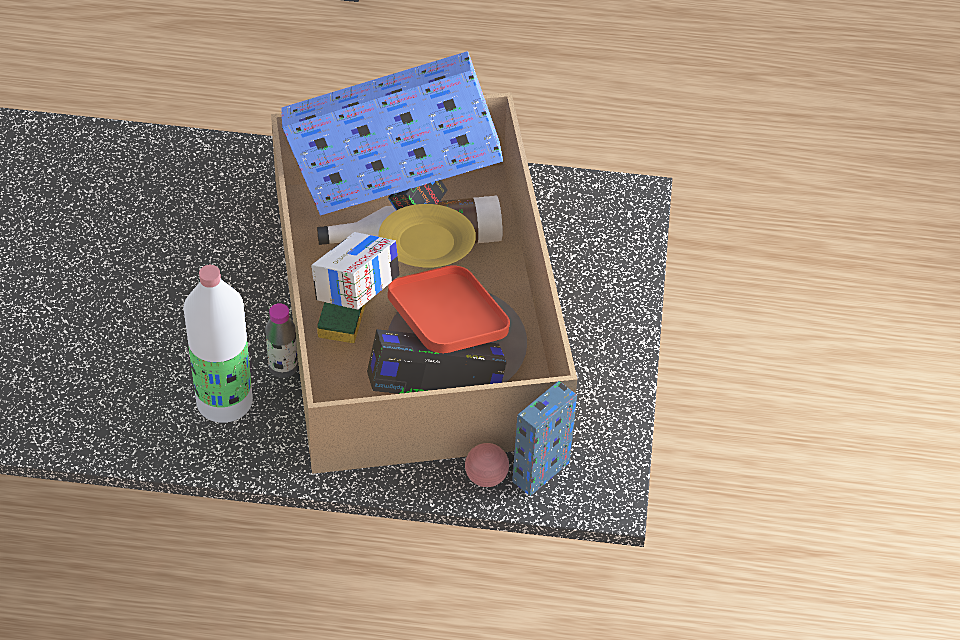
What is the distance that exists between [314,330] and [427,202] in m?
0.277

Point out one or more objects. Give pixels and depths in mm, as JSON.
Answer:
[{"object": "box", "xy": [544, 438], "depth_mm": 2983}]

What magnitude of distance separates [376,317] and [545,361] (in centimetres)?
28.4

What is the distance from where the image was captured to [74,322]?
325.9 cm

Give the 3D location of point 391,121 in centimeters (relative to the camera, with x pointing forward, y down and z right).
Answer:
(317.8, -31.1, -13.9)

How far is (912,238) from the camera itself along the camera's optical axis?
432.5 centimetres

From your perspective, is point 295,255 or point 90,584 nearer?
point 295,255

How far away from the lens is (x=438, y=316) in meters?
3.140

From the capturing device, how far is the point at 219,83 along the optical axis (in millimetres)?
4551

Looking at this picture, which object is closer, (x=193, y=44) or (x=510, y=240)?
(x=510, y=240)

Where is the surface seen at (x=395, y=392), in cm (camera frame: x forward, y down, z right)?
(308.8, 11.0, -12.9)

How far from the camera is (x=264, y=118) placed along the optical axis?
4488mm

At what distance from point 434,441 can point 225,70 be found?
1.753 meters

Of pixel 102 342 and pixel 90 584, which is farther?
pixel 90 584

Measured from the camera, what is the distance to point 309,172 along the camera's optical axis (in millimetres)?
3224

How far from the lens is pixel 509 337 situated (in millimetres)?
3249

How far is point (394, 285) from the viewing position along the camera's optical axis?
3.181 m

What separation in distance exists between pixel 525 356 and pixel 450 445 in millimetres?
232
